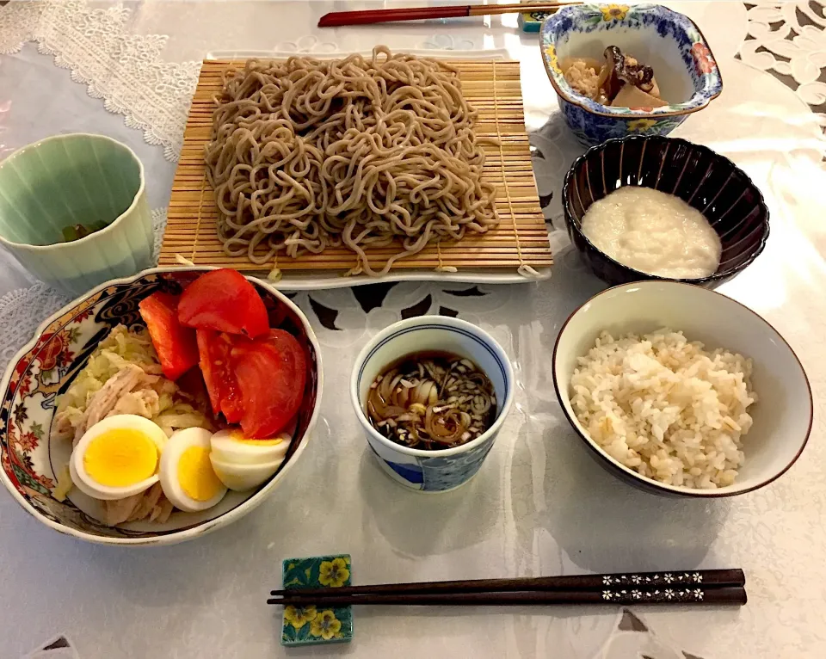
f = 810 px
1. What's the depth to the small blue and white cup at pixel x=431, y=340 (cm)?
Close to 39.0 centimetres.
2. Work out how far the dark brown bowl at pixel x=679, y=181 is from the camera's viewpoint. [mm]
The camera is 480 millimetres from the dark brown bowl at pixel x=679, y=181.
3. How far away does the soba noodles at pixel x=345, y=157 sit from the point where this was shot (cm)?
Around 46.7 centimetres.
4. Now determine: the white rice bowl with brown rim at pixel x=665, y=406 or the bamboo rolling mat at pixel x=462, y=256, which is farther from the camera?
The bamboo rolling mat is the farther one.
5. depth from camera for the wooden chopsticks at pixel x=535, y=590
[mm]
I'd say 362 millimetres.
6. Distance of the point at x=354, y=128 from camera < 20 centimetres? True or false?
false
